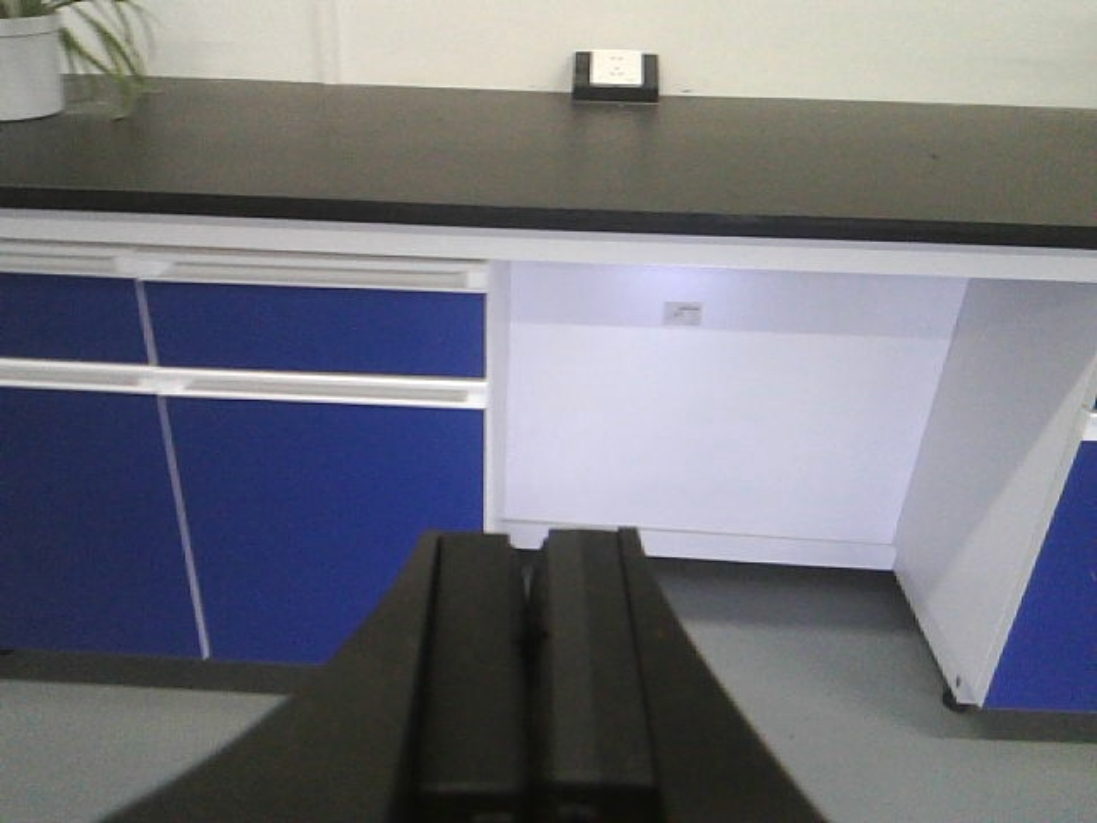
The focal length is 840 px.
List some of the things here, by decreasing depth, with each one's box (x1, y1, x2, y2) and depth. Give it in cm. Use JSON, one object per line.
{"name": "blue cabinet", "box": [986, 442, 1097, 712], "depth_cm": 112.6}
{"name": "blue cabinet", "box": [0, 389, 199, 655], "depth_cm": 111.4}
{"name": "blue cabinet", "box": [170, 399, 483, 662], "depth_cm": 107.6}
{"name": "blue cabinet", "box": [0, 273, 146, 363], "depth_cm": 96.5}
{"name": "blue cabinet", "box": [147, 283, 485, 377], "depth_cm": 96.4}

